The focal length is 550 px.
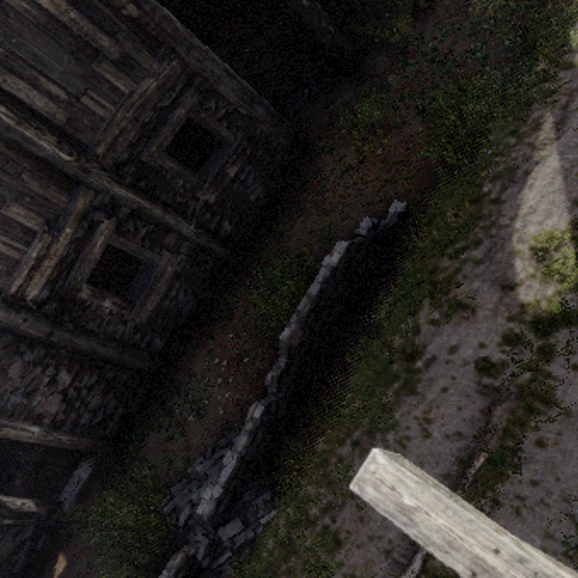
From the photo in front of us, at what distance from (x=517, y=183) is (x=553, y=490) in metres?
4.44

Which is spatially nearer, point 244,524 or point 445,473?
point 445,473

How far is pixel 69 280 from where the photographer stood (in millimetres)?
9299

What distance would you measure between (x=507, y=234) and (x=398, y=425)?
310cm

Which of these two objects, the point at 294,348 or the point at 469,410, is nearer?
the point at 469,410

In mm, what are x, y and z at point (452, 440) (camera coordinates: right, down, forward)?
(2082, 1930, 6507)

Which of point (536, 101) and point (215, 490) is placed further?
point (536, 101)

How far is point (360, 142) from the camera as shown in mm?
10392

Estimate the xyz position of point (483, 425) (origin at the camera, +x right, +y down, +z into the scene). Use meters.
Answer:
(2.44, 1.71, 6.38)

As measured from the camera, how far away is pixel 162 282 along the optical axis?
10.2m

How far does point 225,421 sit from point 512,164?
6039 millimetres

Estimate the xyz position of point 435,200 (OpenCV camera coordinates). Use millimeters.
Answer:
(2387, -1387, 8772)

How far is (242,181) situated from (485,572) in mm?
9683

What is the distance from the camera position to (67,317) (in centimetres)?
947

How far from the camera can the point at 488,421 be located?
20.9 feet

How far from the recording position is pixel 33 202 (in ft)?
29.2

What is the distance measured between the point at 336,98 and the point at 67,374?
23.7 feet

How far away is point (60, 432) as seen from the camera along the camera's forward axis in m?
9.82

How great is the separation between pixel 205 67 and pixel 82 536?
8.03m

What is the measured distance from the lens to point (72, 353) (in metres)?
9.65

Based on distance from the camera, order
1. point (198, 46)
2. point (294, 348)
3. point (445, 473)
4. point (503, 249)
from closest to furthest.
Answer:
point (445, 473) → point (503, 249) → point (294, 348) → point (198, 46)

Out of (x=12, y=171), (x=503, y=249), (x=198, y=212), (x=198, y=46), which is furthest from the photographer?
(x=198, y=212)

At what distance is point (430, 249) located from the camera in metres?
8.22
